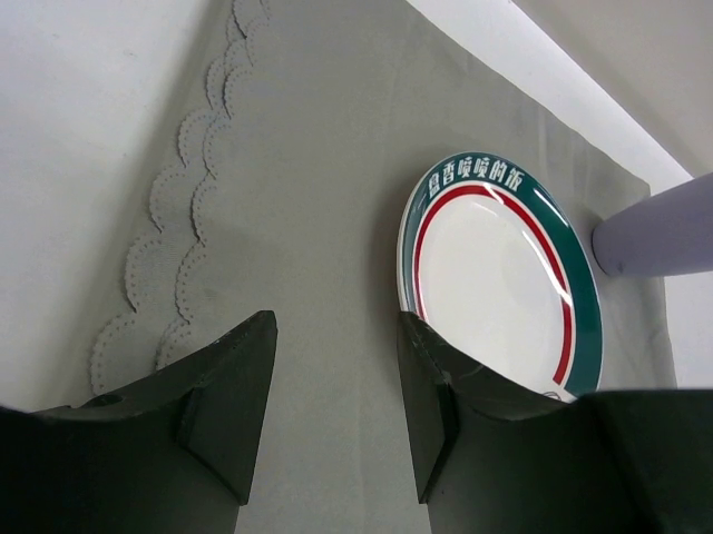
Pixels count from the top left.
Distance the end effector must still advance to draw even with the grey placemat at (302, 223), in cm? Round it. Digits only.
8
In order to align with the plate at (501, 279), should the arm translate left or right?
right
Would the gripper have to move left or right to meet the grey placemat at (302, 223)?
left
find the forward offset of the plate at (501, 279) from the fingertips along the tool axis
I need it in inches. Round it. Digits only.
4
